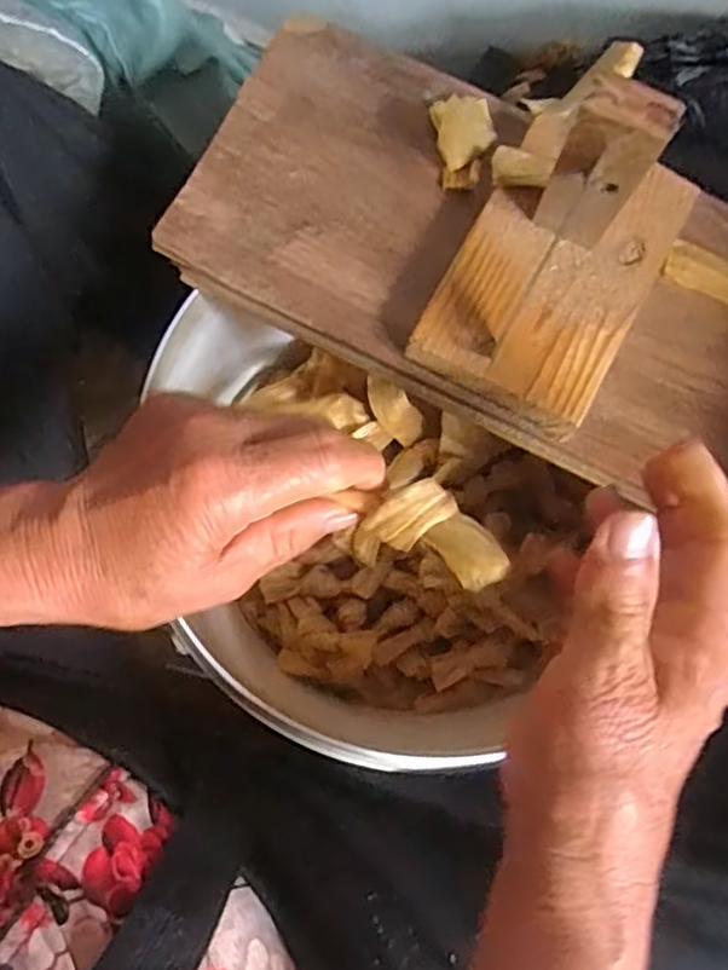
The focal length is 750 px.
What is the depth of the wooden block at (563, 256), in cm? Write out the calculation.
Endpoints: (638, 44), (468, 387)
Physical size ≈ 16.2 cm
Apparent size = √((638 - 468)² + (387 - 44)²) = 383 px
Depth = focal length · physical size / apparent size = 750 · 16.2 / 383 = 31.7 cm
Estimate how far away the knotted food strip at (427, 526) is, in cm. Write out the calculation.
Endpoints: (362, 519), (507, 574)
Physical size ≈ 5.5 cm
Apparent size = √((507 - 362)² + (574 - 519)²) = 155 px
Depth = focal length · physical size / apparent size = 750 · 5.5 / 155 = 26.6 cm
